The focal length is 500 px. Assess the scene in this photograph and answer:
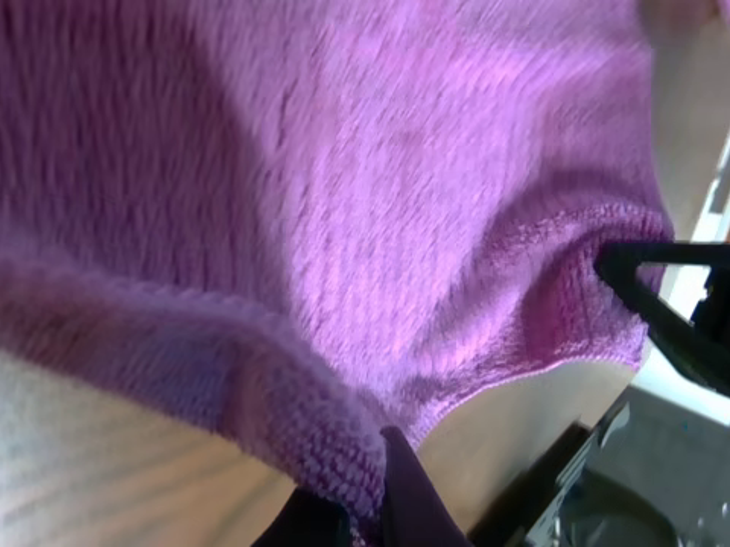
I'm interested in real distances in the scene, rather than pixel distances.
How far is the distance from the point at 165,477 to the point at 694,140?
0.59m

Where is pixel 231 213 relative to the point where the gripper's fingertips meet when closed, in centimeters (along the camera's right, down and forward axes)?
(-3.1, -4.8, 2.4)

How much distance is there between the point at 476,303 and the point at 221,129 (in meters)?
0.13

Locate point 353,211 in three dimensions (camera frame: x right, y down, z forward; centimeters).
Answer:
(-0.3, -1.8, 14.8)

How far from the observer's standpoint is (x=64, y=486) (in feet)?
0.37

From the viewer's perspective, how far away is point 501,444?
356 mm

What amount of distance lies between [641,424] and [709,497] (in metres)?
0.48

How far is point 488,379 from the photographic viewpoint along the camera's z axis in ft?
0.71

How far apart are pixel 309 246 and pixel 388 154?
0.125ft

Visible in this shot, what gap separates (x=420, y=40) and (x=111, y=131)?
0.307 ft

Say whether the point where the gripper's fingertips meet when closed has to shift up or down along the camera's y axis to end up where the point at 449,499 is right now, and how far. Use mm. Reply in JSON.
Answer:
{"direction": "down", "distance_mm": 110}

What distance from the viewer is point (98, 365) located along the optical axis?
107mm

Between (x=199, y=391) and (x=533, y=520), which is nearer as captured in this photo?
(x=199, y=391)

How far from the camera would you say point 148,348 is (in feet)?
0.36

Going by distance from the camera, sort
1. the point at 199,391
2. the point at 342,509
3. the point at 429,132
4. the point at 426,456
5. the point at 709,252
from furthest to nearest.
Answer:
1. the point at 426,456
2. the point at 709,252
3. the point at 429,132
4. the point at 199,391
5. the point at 342,509

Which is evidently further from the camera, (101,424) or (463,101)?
(463,101)

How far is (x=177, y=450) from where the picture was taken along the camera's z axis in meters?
0.14

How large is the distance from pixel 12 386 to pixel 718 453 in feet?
11.27

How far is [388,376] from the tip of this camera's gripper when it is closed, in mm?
89

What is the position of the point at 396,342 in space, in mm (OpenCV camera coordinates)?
(11, 25, 182)

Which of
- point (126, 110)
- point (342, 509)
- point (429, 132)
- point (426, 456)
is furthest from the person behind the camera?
point (426, 456)

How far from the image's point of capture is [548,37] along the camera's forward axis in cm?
19.4

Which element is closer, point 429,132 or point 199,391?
point 199,391

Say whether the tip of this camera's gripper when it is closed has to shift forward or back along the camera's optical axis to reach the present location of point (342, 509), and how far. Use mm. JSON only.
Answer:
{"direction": "back", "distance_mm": 30}

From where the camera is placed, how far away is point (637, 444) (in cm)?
286.0

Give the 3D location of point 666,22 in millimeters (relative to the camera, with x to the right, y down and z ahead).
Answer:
(200, -167, 324)

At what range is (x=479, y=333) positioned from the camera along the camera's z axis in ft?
0.68
